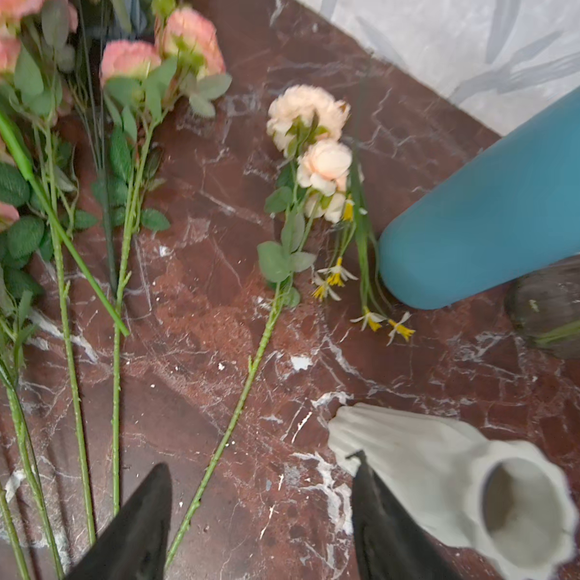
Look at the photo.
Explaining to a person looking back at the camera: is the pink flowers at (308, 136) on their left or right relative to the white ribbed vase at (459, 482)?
right
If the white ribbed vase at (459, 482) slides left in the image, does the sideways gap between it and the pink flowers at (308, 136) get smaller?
yes
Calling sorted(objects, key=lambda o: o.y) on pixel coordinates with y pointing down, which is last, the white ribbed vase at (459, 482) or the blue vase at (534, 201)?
the white ribbed vase
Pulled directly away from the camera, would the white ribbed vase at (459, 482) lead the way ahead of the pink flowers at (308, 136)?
no
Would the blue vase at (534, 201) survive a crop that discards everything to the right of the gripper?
no
